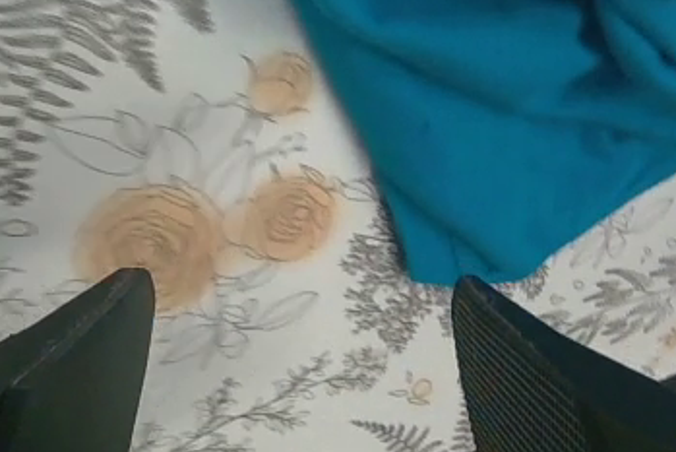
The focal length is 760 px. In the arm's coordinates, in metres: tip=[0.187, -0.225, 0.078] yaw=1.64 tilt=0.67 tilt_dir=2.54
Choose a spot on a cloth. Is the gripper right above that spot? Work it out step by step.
Cloth: pixel (578, 0)
Going straight down, the gripper lands at: (190, 184)
Gap right in the picture ~ 0.103 m
Gap up in the picture ~ 0.046 m
Picture right, in the arm's axes = (cos(yaw), sin(yaw)) = (cos(1.64), sin(1.64)) = (-0.069, 0.998)
Picture up, in the arm's axes = (-sin(yaw), cos(yaw)) = (-0.998, -0.069)
Move = gap right * picture right + gap up * picture up = 0.103 * (-0.069, 0.998) + 0.046 * (-0.998, -0.069) = (-0.053, 0.100) m
New position = tip + move = (0.187, -0.225) + (-0.053, 0.100) = (0.134, -0.125) m
Length of the move = sqrt((-0.053)**2 + 0.100**2) = 0.113 m
Lined up (within 0.02 m)? 0.113 >= 0.02, so no
